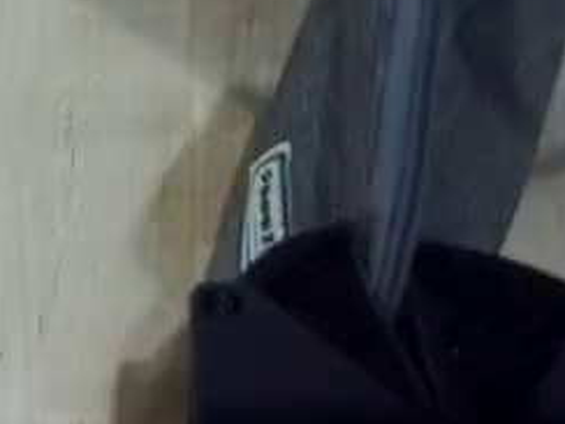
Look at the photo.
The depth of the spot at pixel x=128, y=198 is 28 cm.
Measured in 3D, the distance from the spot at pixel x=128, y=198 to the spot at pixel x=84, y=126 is 3 cm.
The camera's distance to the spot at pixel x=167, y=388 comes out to 26 cm.
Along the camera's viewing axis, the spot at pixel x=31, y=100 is 28 cm out.
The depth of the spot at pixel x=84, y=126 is 28 cm.
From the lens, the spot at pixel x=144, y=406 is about 26 cm away.
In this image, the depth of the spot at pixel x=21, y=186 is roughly 27 cm.
